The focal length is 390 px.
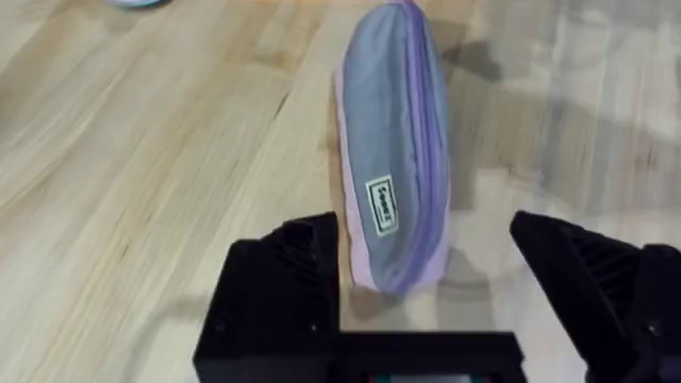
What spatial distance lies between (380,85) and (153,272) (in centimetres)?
21.4

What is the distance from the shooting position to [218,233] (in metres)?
0.303

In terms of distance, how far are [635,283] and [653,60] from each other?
0.381m

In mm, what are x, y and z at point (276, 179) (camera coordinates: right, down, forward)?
(-51, -13, 322)

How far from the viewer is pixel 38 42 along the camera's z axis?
343 mm

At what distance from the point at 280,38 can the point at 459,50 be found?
6.93 inches

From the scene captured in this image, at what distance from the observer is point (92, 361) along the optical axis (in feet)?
0.877

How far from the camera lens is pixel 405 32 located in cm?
25.9

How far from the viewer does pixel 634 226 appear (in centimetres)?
34.0

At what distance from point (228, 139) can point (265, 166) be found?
40 millimetres

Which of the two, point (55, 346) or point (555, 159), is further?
point (555, 159)

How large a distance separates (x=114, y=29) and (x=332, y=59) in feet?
0.660

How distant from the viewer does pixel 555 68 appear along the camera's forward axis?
0.389 m

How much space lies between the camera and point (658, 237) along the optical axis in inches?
13.32

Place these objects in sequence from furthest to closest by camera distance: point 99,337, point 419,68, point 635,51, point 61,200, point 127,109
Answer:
point 635,51 → point 127,109 → point 61,200 → point 99,337 → point 419,68

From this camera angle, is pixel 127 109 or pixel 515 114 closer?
pixel 127 109

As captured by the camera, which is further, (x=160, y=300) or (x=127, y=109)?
(x=127, y=109)

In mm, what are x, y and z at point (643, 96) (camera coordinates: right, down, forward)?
(306, -99, 388)

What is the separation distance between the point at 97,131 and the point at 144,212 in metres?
0.083

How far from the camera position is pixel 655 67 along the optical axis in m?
0.403

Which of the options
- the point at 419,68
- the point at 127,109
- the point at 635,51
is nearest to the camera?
the point at 419,68

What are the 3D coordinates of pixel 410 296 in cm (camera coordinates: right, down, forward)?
(5.7, 7.9, 30.2)

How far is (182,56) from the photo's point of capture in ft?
1.153
